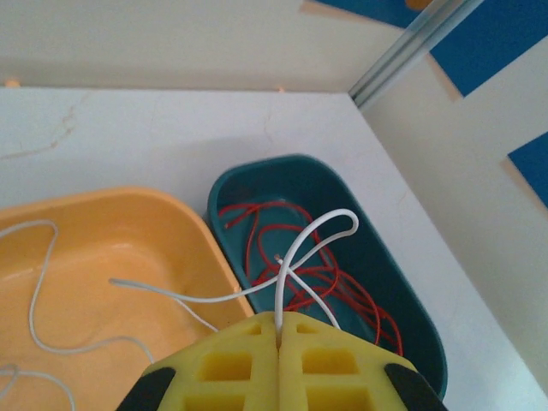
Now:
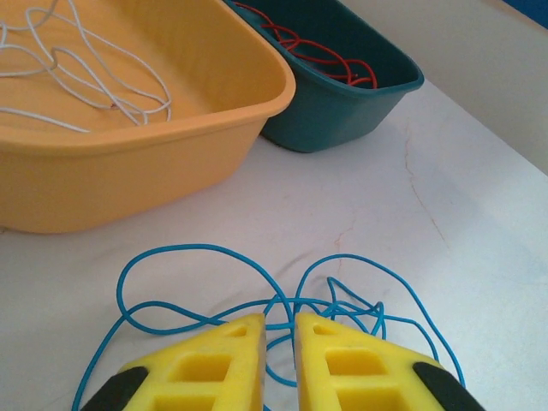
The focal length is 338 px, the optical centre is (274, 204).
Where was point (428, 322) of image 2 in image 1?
out of view
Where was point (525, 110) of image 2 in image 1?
[526, 294]
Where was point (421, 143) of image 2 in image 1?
hidden
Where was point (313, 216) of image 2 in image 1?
out of view
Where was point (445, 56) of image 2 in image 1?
[467, 214]
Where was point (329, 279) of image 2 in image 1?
out of view
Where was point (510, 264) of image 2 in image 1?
out of view
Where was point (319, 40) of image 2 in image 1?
[356, 266]
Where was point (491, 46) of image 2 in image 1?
[511, 226]
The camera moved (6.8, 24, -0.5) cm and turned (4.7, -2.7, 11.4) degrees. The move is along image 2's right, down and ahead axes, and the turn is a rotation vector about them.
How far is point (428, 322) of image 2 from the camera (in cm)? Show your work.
Same point in image 1: out of view, so can't triangulate
Estimated depth ≈ 19.4 cm
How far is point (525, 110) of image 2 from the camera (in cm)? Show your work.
Same point in image 1: (526, 294)
Lens distortion: small
Corrected for the turn = (526, 294) rotated by (-4.7, 2.7, -11.4) degrees = (574, 271)
Parallax in y = 271 - 110 = 161 px
Pixels from centre = 271 - 204 = 67 px
Depth = (focal length * move down - pixels from centre * move ahead) / parallax = (338 * 24 - 67 * (-0.5)) / 161 = (8112 - (-33.5)) / 161 = 8145.5 / 161 = 50.6 cm
